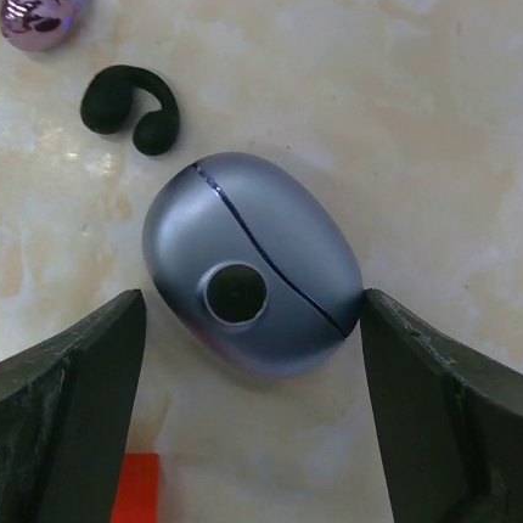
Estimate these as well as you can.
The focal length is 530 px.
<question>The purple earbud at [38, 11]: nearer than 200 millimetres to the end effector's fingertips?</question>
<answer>yes</answer>
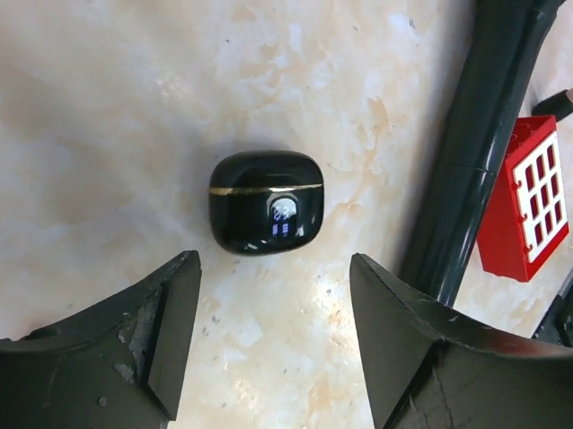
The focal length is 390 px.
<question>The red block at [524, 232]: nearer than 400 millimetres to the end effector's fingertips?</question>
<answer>yes</answer>
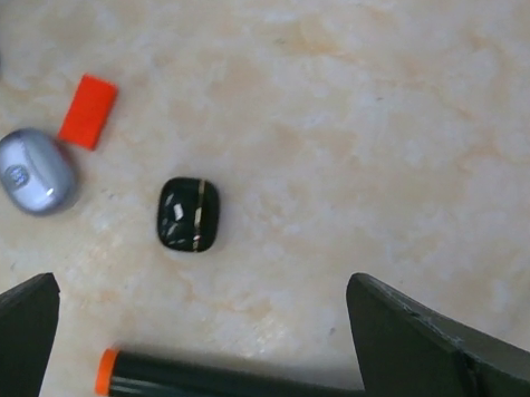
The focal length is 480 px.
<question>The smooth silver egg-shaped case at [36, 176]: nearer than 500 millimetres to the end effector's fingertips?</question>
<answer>yes</answer>
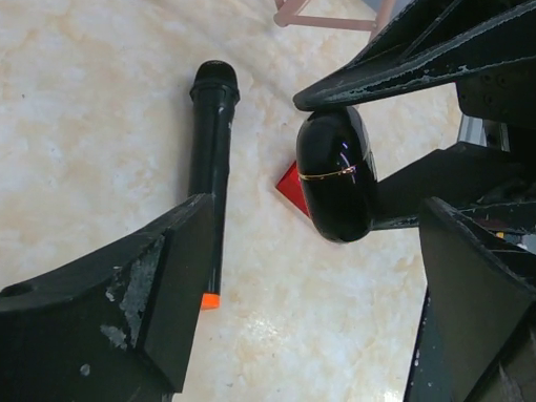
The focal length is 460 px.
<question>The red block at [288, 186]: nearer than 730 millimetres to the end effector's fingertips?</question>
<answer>yes</answer>
